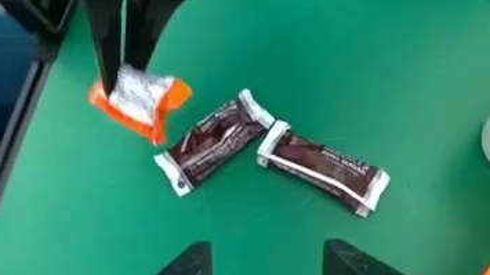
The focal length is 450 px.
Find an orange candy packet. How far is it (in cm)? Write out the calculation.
Position in the image: (147, 96)
Edges: (123, 124), (149, 74)
Size in pixels = √((149 - 123)² + (124 - 74)²) = 56 px
Physical size ≈ 3.1 cm
Depth = focal length × physical size / size in pixels = 450 × 3.1 / 56 = 24.9 cm
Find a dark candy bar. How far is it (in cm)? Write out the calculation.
Position in the image: (352, 180)
Edges: (263, 138), (378, 196)
Size in pixels = √((378 - 263)² + (196 - 138)²) = 129 px
Physical size ≈ 7.6 cm
Depth = focal length × physical size / size in pixels = 450 × 7.6 / 129 = 26.5 cm
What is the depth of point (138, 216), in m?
0.297
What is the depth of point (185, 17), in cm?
33.5
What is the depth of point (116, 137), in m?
0.319
